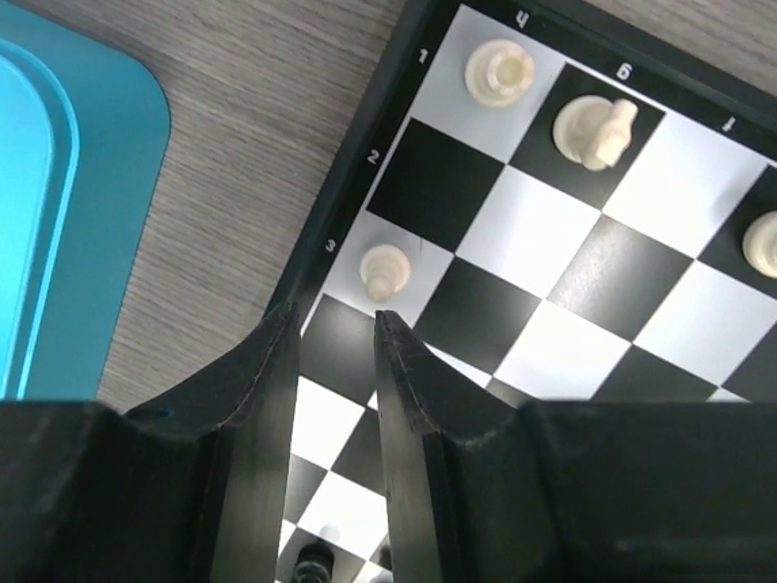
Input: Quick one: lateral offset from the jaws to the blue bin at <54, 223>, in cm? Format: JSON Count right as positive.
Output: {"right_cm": -7.5}
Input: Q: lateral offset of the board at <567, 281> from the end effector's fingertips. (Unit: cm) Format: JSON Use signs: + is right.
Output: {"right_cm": 7.1}
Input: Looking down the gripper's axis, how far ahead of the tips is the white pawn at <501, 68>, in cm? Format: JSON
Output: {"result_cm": 3.2}
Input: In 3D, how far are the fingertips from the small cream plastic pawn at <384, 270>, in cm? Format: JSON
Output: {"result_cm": 2.7}
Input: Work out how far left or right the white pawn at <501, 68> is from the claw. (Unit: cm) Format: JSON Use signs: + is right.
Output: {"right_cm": 3.9}
